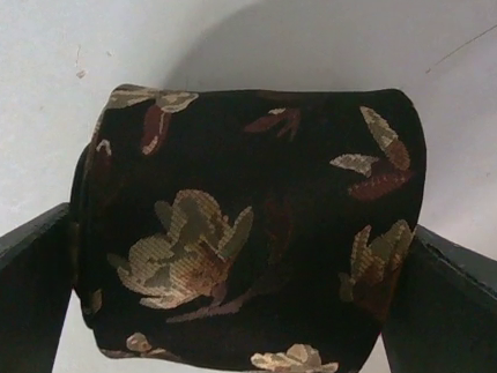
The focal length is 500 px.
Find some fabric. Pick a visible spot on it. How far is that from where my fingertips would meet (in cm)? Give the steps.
Where the fingertips would meet: pixel (216, 210), depth ≈ 14.9 cm
Fabric: pixel (246, 189), depth ≈ 10.5 cm
Forward = object depth - fingertip depth = 10.5 - 14.9 = -4.4 cm
Right of the fingertips ≈ 0.7 cm
Down from the fingertips ≈ -1.0 cm
Distance = sqrt(forward^2 + right^2 + down^2) = sqrt((-4.4)^2 + 0.7^2 + (-1.0)^2) = 4.6 cm
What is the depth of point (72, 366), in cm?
21.7
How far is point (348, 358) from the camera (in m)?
0.12
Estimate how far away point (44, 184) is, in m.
0.17
